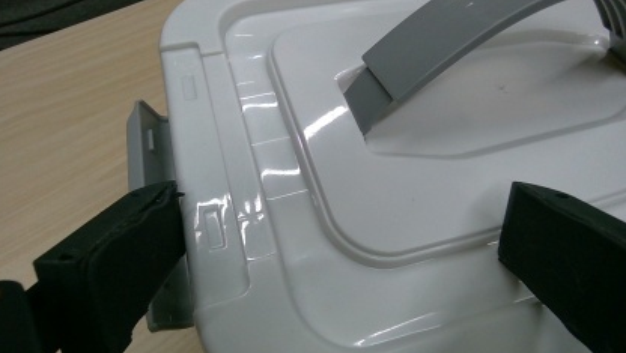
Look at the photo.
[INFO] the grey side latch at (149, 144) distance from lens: 4.2 in
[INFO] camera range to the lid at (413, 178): 4.0 in
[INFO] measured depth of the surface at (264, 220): 3.7 in
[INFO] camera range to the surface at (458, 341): 3.2 in
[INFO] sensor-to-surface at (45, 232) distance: 8.4 in
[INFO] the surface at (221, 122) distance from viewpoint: 4.1 in
